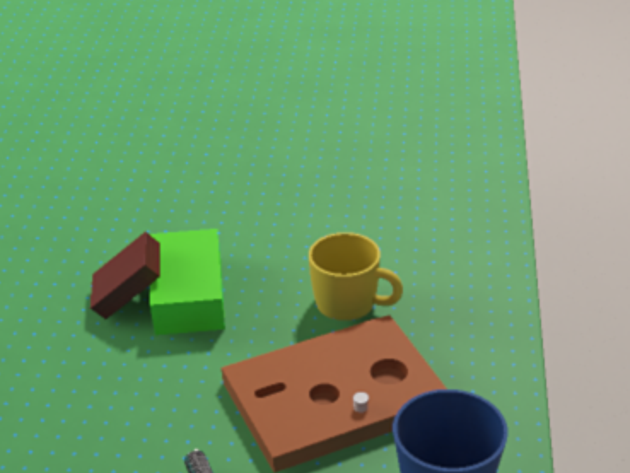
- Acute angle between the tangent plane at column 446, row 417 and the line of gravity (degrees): 8
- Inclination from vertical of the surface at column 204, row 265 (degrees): 90
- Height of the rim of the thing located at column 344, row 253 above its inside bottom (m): 0.06
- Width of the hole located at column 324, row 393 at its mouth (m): 0.03
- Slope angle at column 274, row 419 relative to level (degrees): 0
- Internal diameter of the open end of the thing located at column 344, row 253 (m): 0.07
